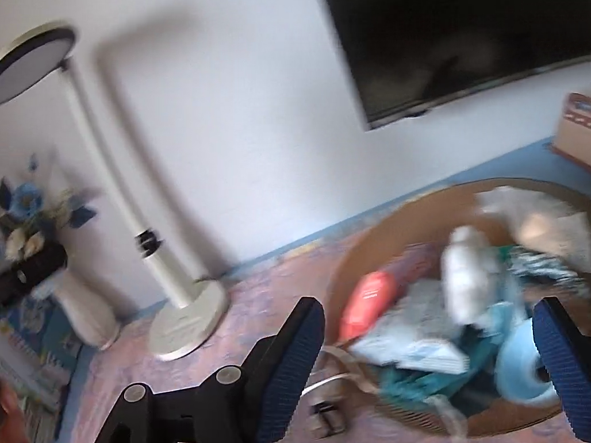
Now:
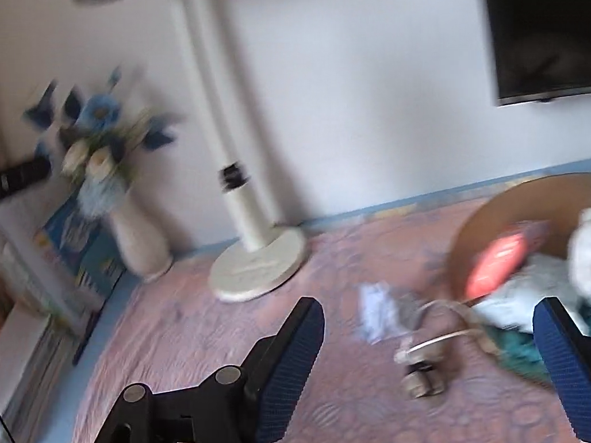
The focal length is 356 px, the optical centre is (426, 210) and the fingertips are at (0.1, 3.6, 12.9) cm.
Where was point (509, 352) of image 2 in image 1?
[385, 391]
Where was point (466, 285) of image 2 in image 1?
[340, 328]
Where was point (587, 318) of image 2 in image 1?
[475, 342]
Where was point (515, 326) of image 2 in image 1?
[392, 362]
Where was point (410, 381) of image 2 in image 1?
[312, 422]
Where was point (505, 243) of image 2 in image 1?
[369, 281]
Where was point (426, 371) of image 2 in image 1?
[326, 412]
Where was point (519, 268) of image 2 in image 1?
[393, 302]
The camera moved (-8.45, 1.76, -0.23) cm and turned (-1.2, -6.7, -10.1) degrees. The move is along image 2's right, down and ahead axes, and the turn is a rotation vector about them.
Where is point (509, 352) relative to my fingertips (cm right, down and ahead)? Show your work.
Same point in image 1: (385, 391)
Lens distortion: too large to triangulate
Estimated depth ≈ 23.6 cm
Right of the camera ≈ 5.9 cm
Down from the camera ≈ 10.2 cm
From the fingertips = (right, down, depth) - fingertips = (5.9, 10.2, 23.6) - (0.1, 3.6, 12.9) = (5.8, 6.6, 10.7) cm
Between the fingers? no
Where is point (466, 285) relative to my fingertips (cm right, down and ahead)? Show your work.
Same point in image 1: (340, 328)
Lens distortion: small
Corrected for the turn = (340, 328) rotated by (1.2, 6.7, 10.1) degrees = (365, 304)
Parallax in x = 365 - 466 = -101 px
Pixels from centre = 365 - 426 = -61 px
Depth = (focal length · move right - pixels from centre · move ahead) / parallax = (356 · (-8.45) - (-61) · (-0.23)) / (-101) = (-3008.2 - 14.03) / (-101) = -3022.23 / (-101) = 29.9 cm
Right of the camera ≈ 3.5 cm
Down from the camera ≈ 6.5 cm
From the fingertips = (right, down, depth) - fingertips = (3.5, 6.5, 29.9) - (0.1, 3.6, 12.9) = (3.4, 2.9, 17.0) cm
Between the fingers? no
